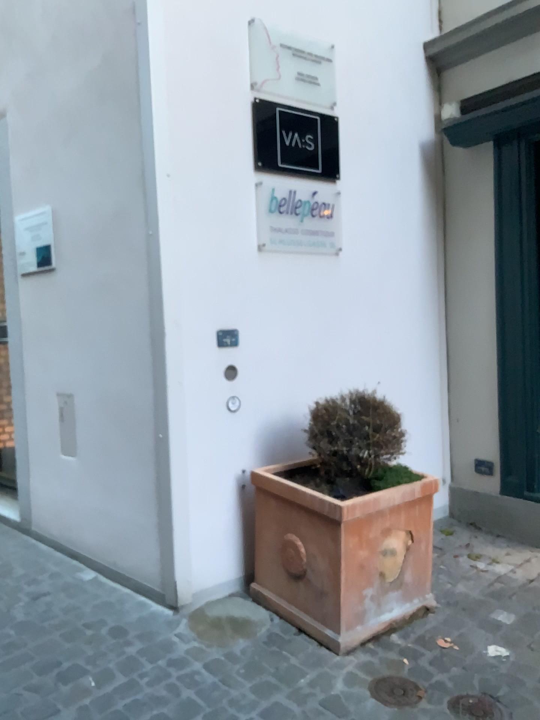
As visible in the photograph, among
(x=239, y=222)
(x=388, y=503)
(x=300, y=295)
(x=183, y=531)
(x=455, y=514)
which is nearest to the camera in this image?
(x=388, y=503)

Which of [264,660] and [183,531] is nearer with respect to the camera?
[264,660]

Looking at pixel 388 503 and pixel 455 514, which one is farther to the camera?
pixel 455 514

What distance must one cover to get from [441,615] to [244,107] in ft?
7.53

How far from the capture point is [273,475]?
2.61 meters

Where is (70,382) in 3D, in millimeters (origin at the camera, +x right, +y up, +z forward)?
(-972, -149, 2971)

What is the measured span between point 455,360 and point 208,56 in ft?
6.85

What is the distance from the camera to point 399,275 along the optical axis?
330cm

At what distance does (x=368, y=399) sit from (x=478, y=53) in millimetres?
2070

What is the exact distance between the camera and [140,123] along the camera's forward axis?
2.44 metres

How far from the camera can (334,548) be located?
2182mm

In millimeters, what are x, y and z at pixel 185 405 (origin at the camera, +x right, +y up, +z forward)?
(-343, -218, 2504)

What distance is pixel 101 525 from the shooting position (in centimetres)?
285

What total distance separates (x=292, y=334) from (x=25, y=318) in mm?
1504

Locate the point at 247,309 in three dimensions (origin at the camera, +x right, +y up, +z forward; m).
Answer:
(-0.09, 0.19, 2.69)

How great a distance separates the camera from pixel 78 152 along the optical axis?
2.79 meters

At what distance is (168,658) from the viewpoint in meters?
2.18

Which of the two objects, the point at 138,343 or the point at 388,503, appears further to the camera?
the point at 138,343

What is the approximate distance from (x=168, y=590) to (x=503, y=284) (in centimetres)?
223

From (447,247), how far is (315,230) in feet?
3.22

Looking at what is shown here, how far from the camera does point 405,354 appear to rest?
10.9ft

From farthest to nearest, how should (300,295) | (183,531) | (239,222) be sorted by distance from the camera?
(300,295)
(239,222)
(183,531)

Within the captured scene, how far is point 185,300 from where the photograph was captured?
2498 millimetres
